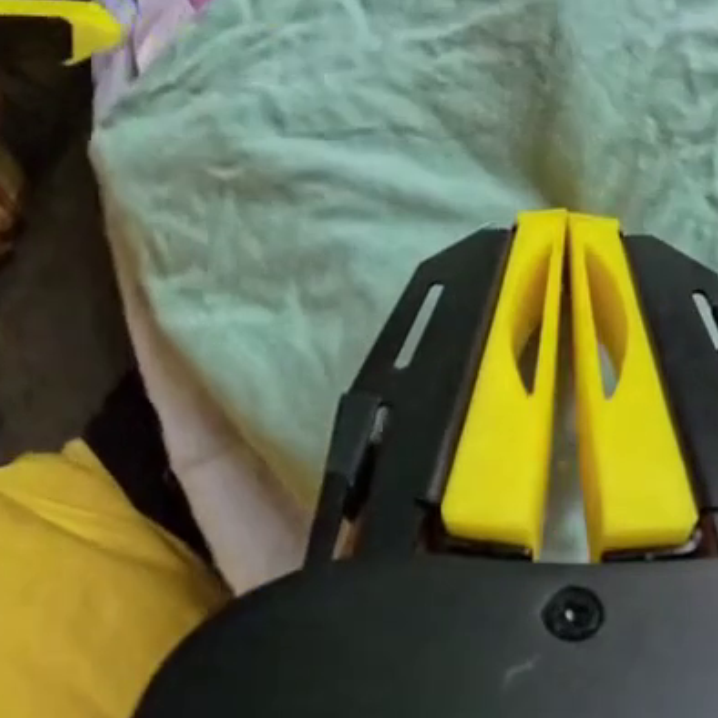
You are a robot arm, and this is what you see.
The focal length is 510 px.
1. I want to know how far point (256, 61) is from the camera. Round it.
It's about 0.29 meters away.
2. Find how much deeper point (321, 28) is than point (591, 71) in this image. Round it.
Point (321, 28) sits 0.08 meters further back.
3. distance camera point (288, 254)
Round it.
Its depth is about 0.26 meters.
4. Is it point (567, 41) or point (287, 341) that's closer to the camera?
It's point (567, 41).
5. what depth is point (219, 268) at
Round it.
0.28 meters, roughly.
6. Please determine how far apart point (321, 28) and point (288, 254) are. Round it.
Close to 0.14 meters.
7. What is the Euclidean distance between point (287, 341) and point (256, 61)? Round it.
Around 0.17 meters, point to point.
